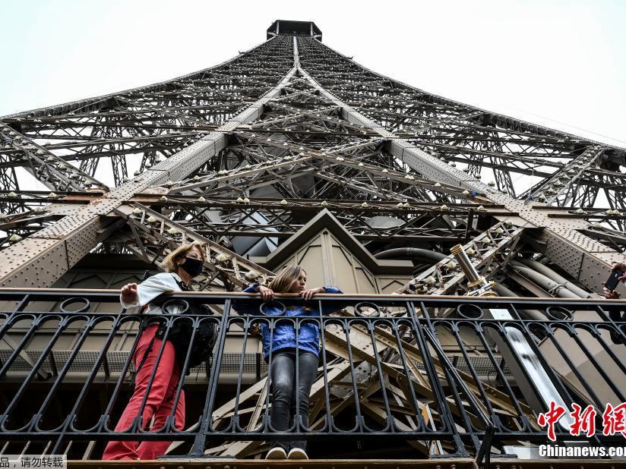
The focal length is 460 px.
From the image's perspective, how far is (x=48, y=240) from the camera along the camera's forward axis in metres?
5.18

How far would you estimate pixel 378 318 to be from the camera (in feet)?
12.0

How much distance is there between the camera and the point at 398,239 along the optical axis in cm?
850

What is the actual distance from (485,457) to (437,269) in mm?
3588

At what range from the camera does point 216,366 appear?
309 centimetres

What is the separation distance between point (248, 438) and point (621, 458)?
2.34 meters

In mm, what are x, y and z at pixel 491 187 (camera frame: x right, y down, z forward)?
(3336, -885, 8478)

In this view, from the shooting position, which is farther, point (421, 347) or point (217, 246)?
point (217, 246)

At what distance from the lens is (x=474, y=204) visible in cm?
768

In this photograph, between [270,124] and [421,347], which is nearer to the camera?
[421,347]

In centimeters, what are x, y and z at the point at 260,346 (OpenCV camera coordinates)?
(-73, 154, 629)

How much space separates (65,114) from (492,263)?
519 inches

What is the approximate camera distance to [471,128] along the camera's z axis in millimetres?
16056

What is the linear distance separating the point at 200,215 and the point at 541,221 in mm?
5942

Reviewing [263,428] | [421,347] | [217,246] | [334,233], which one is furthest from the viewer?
[334,233]

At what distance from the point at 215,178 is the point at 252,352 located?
3.78 metres

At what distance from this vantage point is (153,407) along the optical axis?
3.14m

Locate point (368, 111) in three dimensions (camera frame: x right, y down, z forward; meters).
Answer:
(2.31, -5.18, 19.13)

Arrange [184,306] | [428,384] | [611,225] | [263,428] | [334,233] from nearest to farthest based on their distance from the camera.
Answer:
[263,428], [184,306], [428,384], [334,233], [611,225]

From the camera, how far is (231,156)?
1705 cm

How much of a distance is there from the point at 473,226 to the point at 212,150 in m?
6.67

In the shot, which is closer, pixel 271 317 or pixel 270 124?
pixel 271 317

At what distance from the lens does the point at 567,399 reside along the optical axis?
302cm
